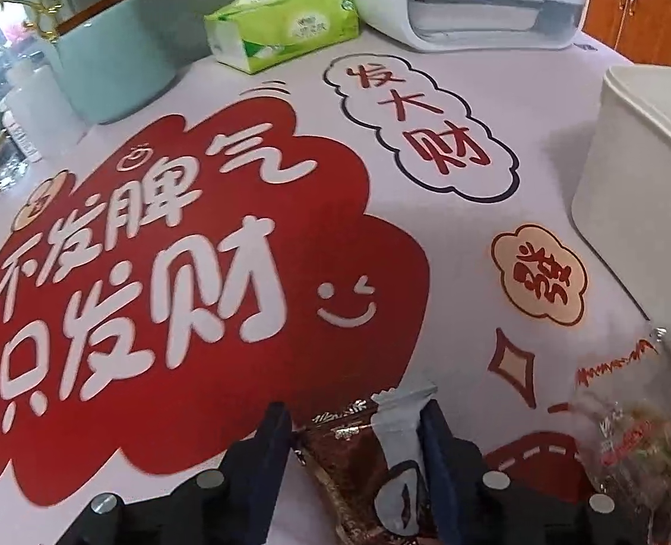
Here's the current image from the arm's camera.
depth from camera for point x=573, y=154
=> 0.200 meters.
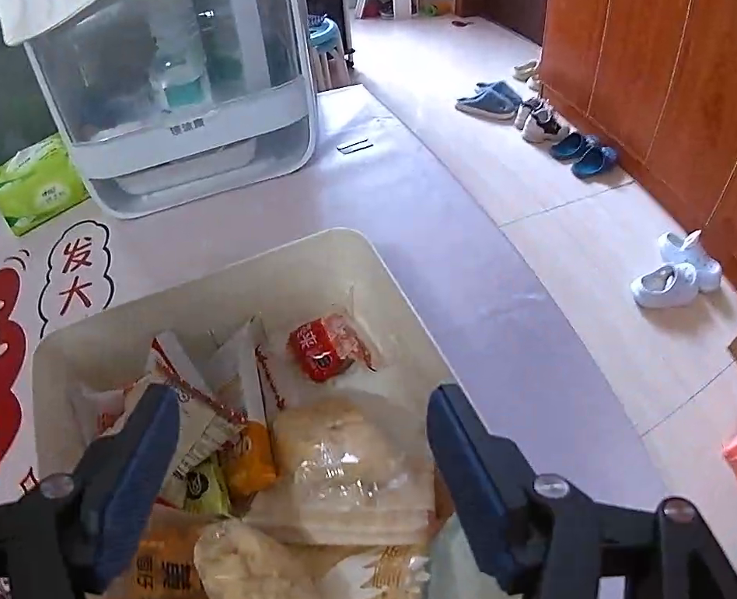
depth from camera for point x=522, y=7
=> 2.369 meters.
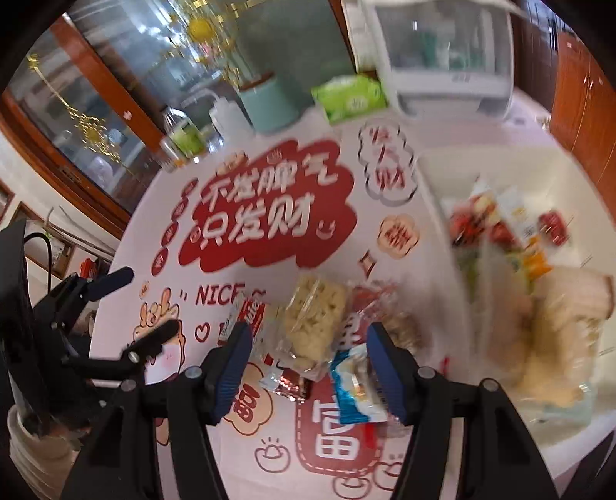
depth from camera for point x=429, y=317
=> 0.211 meters.
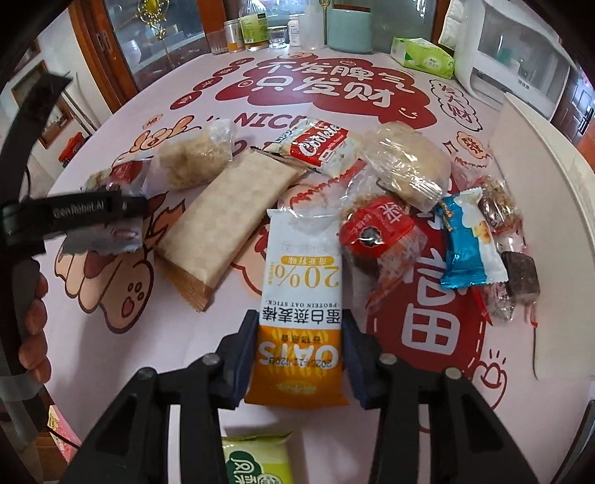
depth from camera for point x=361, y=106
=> 0.228 meters.
